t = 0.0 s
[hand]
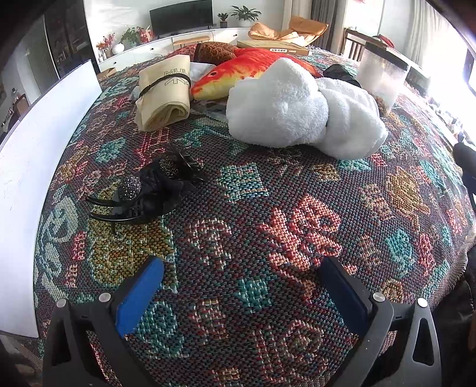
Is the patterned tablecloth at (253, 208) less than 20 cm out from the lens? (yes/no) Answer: yes
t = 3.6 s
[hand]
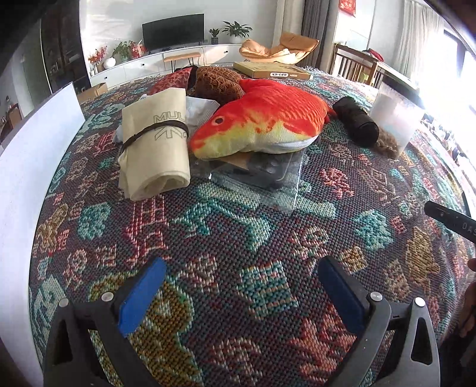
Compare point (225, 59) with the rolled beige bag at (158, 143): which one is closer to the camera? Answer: The rolled beige bag at (158, 143), by the look of it.
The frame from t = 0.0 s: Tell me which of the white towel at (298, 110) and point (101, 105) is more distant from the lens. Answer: It would be point (101, 105).
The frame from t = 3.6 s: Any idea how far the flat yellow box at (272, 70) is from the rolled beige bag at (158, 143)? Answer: Just about 40.5 cm.
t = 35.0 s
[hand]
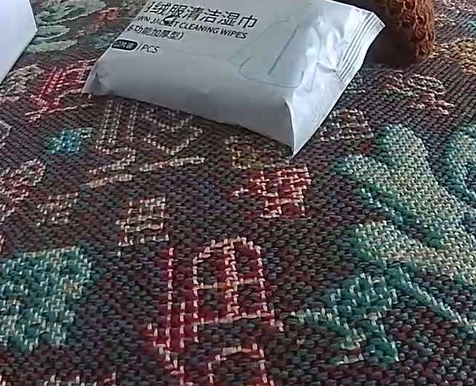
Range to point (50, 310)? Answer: That's 13.7 cm.
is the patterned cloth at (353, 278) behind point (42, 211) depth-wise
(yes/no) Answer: no
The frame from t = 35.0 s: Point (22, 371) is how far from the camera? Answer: The camera is 12.2 cm from point (22, 371).
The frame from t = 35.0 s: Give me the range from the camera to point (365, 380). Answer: Estimated at 11.2 cm.
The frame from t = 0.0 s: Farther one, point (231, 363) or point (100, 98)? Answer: I think point (100, 98).
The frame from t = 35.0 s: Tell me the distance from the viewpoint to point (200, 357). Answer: 12.1 cm.
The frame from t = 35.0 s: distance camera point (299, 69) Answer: The depth is 17.8 cm.
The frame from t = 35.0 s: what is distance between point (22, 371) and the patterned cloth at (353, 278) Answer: I get 10.9 cm.
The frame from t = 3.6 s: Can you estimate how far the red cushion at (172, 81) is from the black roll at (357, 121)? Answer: That's roughly 29.1 cm.
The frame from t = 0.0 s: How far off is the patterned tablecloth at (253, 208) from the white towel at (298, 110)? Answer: I get 8.4 cm.
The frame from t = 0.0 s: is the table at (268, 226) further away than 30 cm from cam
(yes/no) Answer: no
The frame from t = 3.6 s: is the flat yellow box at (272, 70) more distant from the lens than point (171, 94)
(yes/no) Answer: yes
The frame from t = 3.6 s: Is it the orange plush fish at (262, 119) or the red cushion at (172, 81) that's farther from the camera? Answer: the red cushion
